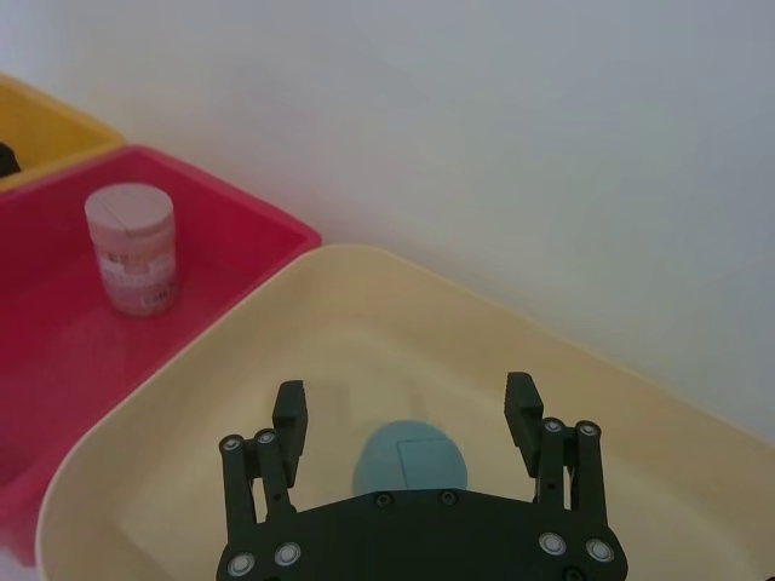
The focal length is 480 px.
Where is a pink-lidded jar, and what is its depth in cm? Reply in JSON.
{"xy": [130, 217], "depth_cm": 28.7}
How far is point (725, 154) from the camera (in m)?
0.276
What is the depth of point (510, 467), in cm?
31.7
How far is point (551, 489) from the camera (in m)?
0.128
